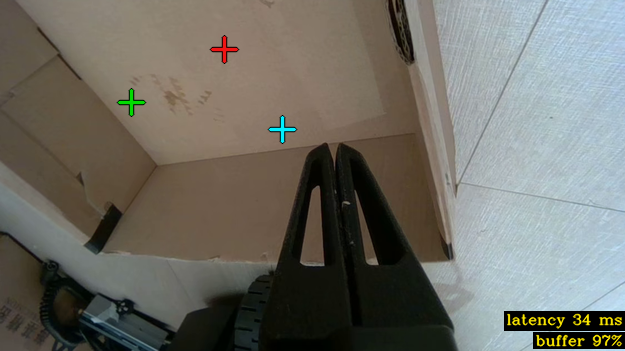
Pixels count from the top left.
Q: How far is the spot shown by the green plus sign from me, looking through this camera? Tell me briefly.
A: That's 0.339 meters.
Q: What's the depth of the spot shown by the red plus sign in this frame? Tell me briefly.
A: That's 0.275 meters.
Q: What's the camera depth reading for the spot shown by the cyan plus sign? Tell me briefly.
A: Estimated at 0.327 meters.
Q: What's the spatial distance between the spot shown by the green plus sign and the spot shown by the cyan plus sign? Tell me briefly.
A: Looks like 0.150 meters.
